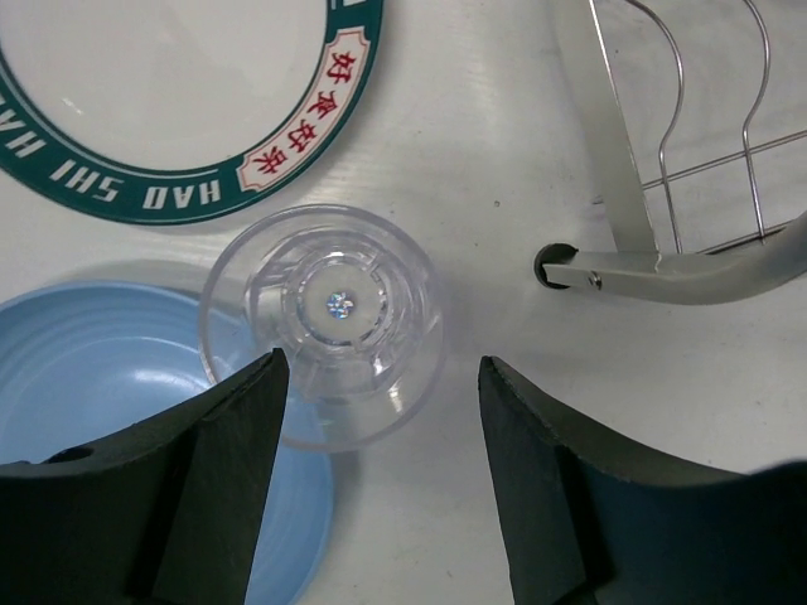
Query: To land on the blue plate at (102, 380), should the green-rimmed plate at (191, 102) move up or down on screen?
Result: Down.
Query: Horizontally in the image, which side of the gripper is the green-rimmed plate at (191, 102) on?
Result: Left.
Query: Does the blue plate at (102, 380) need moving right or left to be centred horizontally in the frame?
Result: Right.
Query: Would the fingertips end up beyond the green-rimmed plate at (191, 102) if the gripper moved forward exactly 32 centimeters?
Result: Yes.
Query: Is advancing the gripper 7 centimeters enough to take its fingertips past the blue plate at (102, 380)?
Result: Yes.
